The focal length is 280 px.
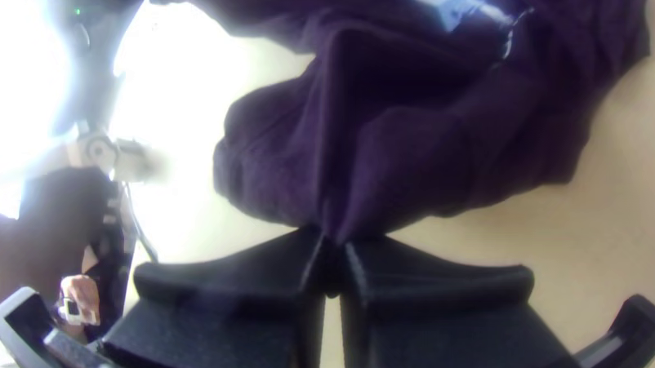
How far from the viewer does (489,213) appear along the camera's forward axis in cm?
18.5

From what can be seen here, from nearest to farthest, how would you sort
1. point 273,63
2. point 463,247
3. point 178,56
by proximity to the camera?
point 463,247 → point 273,63 → point 178,56

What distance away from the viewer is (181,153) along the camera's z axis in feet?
1.20

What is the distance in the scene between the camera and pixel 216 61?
0.35 m

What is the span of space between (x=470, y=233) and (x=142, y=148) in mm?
523

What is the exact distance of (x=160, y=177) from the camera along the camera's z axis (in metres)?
0.39

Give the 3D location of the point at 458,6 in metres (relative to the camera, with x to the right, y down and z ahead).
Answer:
(0.118, -0.156, 0.194)

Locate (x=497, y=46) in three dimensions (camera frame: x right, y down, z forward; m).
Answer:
(0.122, -0.095, 0.156)

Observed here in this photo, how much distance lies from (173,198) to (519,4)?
463 millimetres

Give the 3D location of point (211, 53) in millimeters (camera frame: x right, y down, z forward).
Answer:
(-176, -191, 362)

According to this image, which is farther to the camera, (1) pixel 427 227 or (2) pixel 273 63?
(2) pixel 273 63

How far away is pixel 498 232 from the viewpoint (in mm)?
181

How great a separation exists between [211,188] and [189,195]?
0.156 ft

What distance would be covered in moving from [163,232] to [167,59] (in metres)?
0.32

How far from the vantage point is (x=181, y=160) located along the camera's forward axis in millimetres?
364

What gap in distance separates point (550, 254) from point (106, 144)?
583 mm

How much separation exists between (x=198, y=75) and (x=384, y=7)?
29.5cm

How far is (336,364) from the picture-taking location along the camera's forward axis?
0.23 meters

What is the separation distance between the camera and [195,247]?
333mm

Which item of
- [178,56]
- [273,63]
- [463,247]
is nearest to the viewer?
[463,247]

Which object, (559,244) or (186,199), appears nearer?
(559,244)

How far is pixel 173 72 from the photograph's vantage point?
1.364 feet

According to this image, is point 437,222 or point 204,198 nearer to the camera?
point 437,222
